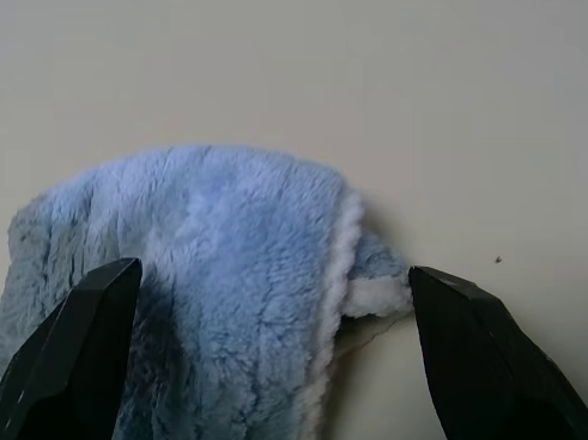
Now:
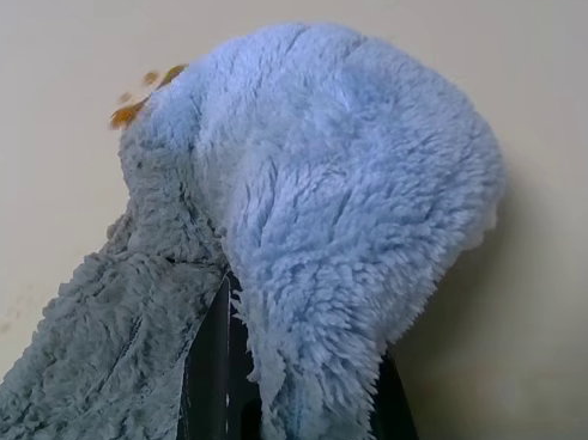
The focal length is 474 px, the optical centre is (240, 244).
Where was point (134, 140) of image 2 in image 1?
moved
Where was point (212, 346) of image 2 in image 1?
on the gripper
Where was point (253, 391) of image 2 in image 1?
on the gripper
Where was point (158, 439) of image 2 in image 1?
out of view
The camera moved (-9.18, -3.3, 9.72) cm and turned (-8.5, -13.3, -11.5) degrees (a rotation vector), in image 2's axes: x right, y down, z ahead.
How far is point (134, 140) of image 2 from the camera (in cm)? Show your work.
Same point in image 1: it moved, so can't triangulate
Depth ~ 11.8 cm
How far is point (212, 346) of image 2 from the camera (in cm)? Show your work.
Same point in image 1: it moves with the camera, so can't triangulate
Depth ~ 9.0 cm
